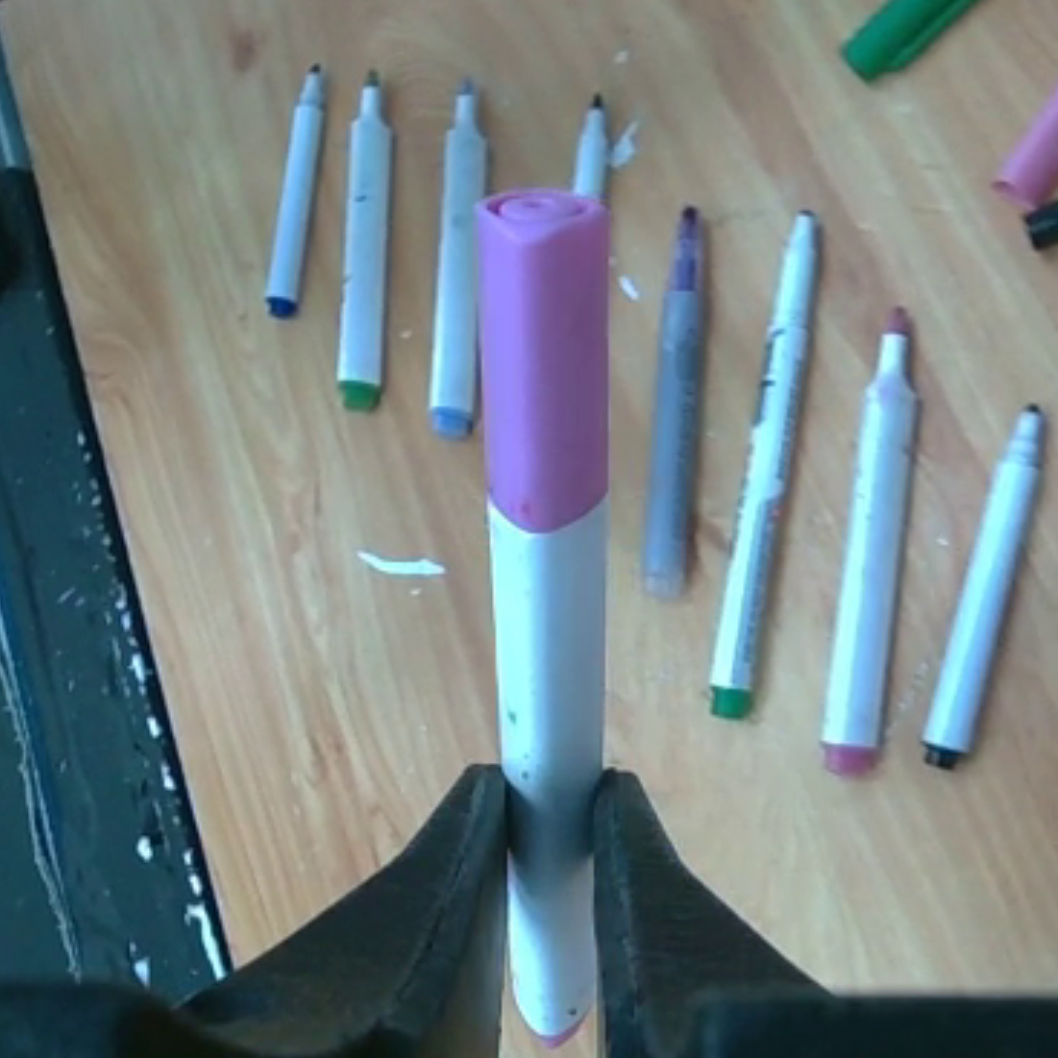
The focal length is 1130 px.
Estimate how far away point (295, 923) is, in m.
0.353
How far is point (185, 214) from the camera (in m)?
0.409
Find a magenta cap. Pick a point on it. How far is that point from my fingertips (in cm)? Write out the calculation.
Where the fingertips would meet: at (554, 801), depth ≈ 14.9 cm
Magenta cap: at (543, 240), depth ≈ 9.7 cm
Forward = object depth − fingertip depth = 9.7 − 14.9 = -5.2 cm
Right of the fingertips ≈ 0.1 cm
Down from the fingertips ≈ -5.5 cm
Straight-line distance = √(forward² + right² + down²) = √((-5.2)² + 0.1² + (-5.5)²) = 7.6 cm
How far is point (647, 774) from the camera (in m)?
0.298
